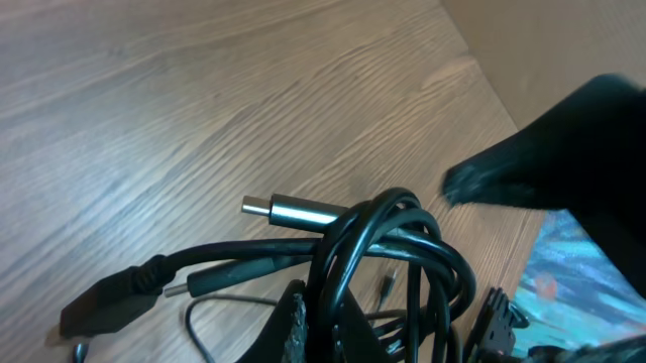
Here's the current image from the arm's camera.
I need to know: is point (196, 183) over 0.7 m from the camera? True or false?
false
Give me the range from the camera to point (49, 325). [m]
0.271
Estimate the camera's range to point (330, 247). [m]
0.081
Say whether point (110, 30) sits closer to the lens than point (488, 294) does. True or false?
true
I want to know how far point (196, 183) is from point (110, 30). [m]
0.190
